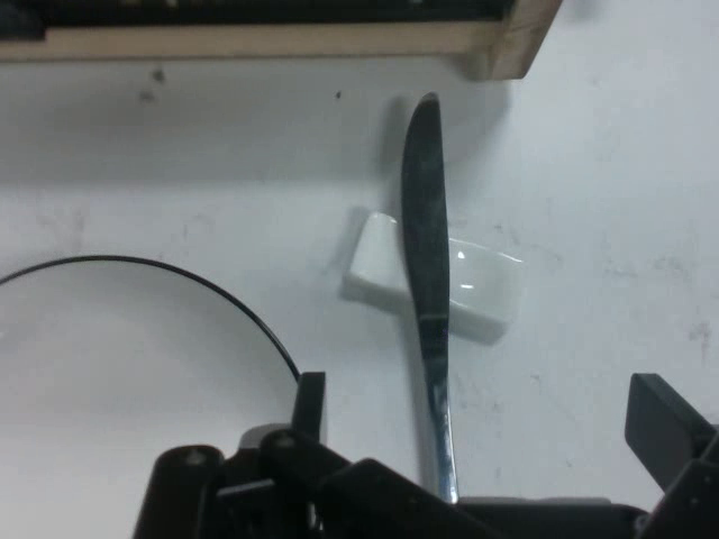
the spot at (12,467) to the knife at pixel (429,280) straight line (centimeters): 18.6
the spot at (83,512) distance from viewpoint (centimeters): 27.4
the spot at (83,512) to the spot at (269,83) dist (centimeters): 20.1
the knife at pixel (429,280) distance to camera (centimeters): 27.5
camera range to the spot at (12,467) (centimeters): 27.9
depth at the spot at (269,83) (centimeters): 31.8
